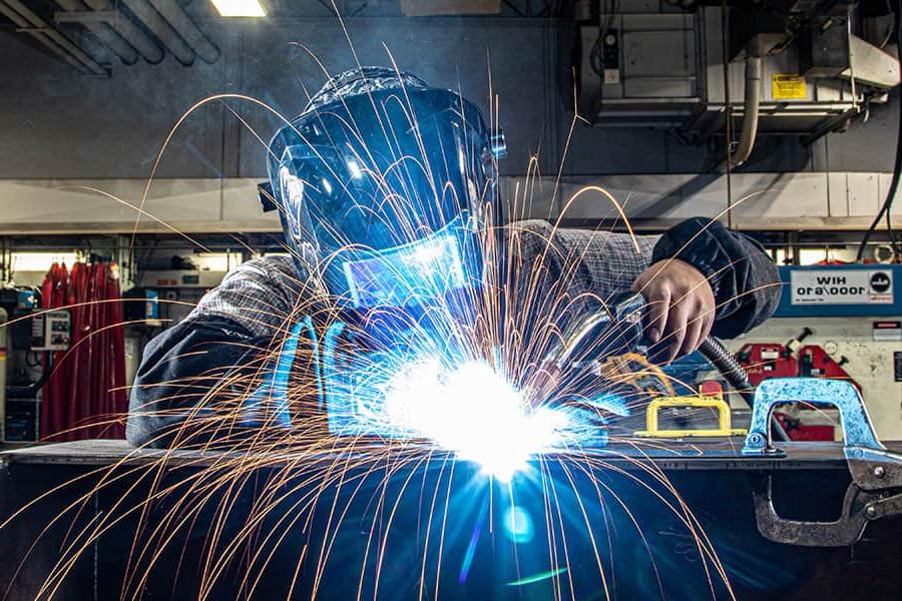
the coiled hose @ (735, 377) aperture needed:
1.0 inches
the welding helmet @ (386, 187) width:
11.1 inches
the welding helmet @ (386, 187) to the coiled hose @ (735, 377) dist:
19.1 inches
